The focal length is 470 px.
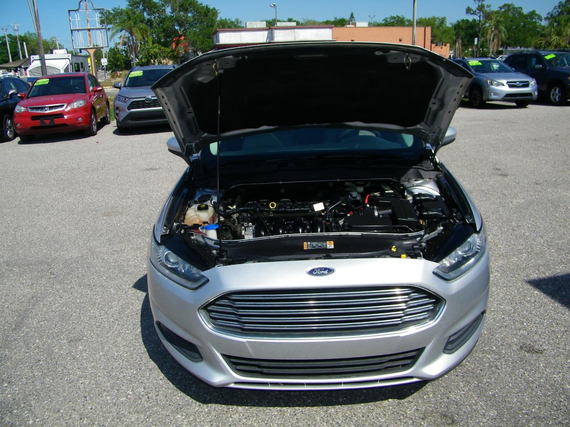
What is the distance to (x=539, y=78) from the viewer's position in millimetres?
15977

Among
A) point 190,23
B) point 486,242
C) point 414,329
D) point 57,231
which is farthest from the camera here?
point 190,23

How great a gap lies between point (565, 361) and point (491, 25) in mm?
64630

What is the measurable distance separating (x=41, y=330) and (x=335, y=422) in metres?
2.37

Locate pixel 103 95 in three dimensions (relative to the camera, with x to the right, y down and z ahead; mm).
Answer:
(-5627, -3659, 14602)

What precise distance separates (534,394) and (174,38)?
68.3 meters

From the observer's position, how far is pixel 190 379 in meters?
2.93

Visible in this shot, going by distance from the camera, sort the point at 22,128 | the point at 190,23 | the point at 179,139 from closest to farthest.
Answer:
the point at 179,139, the point at 22,128, the point at 190,23

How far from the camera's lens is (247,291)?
2316 millimetres

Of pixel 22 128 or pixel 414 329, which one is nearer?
pixel 414 329

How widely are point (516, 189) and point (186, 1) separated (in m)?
66.9

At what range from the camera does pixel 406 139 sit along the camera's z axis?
13.0ft

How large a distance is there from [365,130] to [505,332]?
72.4 inches

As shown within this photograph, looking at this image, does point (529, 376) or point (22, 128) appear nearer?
point (529, 376)

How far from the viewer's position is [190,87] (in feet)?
10.6

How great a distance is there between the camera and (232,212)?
130 inches

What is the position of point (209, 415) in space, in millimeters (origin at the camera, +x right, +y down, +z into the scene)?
(-418, 1129, 2621)

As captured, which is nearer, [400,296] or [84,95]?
[400,296]

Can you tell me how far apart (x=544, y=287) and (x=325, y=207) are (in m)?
1.98

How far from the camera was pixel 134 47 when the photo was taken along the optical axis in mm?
50094

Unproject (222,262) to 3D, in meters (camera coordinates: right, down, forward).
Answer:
(-0.35, 0.27, 2.59)

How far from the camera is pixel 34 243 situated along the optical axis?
541 cm

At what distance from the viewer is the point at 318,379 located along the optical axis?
236 cm
